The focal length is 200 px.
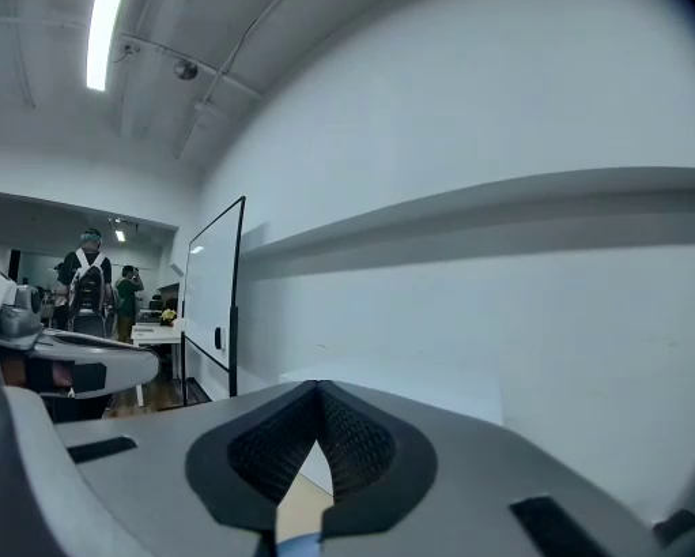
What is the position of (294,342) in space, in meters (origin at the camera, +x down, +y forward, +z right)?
(0.338, 1.018, -0.274)

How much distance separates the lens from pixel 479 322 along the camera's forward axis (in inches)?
22.31

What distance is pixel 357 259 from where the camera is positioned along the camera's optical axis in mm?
855

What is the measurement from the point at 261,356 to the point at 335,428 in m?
1.299

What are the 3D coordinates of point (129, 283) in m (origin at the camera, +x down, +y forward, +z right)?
(0.087, 2.472, -3.867)

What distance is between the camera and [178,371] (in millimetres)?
2024

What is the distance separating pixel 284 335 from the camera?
42.06 inches

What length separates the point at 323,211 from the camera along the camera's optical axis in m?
0.778

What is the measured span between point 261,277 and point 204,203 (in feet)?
5.132

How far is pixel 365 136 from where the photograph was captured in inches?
27.30

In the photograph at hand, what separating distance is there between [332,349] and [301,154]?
37.56 inches

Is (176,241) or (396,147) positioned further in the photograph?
(176,241)

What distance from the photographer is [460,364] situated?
57.8 cm

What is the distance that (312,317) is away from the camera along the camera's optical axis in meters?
0.965

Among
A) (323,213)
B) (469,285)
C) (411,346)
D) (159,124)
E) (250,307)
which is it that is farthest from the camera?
(159,124)

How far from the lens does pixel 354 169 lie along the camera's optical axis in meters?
0.708

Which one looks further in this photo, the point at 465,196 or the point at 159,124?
the point at 159,124

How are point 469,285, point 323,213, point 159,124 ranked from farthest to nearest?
point 159,124 → point 323,213 → point 469,285

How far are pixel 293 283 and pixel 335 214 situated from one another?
0.497m

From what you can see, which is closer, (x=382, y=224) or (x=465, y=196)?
(x=465, y=196)

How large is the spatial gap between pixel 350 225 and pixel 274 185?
1.909ft

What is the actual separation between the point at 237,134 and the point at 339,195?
1.842 meters

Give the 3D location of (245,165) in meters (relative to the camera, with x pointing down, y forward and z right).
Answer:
(-0.889, 1.350, -0.771)
